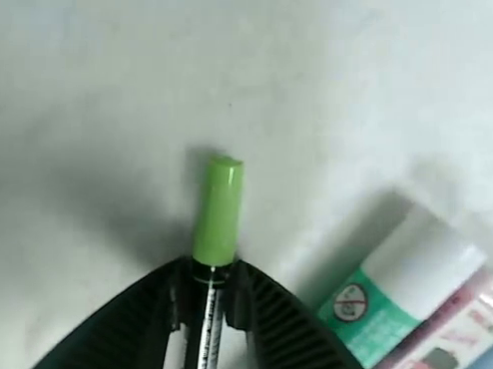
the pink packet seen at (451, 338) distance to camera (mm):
129
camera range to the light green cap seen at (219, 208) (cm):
12
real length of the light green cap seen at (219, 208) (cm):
3
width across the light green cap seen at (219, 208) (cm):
1
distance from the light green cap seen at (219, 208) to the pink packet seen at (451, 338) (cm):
8
